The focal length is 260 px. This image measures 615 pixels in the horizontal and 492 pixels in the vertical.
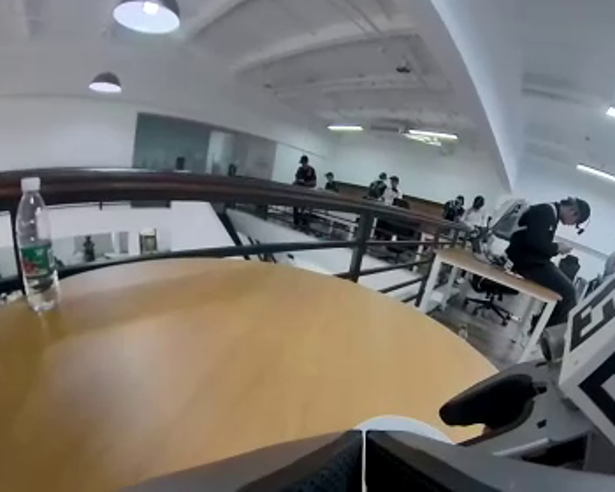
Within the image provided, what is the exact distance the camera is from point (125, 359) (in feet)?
1.07

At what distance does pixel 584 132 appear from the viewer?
3186 mm

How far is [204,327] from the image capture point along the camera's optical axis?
1.434 feet

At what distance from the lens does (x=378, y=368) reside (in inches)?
15.18

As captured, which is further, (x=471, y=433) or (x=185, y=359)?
(x=185, y=359)

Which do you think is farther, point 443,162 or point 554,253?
point 443,162

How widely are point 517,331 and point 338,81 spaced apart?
555.6 centimetres

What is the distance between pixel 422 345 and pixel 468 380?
12.1cm

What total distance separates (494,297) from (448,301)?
24.86 inches

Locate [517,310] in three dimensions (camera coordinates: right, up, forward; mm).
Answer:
(2832, -780, 2828)

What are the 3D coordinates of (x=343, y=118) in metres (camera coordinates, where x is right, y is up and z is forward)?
(0.823, 3.281, 6.659)

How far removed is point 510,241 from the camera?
1.88 m

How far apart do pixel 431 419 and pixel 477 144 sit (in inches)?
258.98

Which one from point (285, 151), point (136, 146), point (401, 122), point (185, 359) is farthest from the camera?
point (285, 151)

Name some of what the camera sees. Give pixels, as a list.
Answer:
- bowl (387, 424)

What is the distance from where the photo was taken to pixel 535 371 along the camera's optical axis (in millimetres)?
150

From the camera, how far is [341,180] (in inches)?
268.46

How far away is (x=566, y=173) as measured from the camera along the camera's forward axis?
4.22 metres
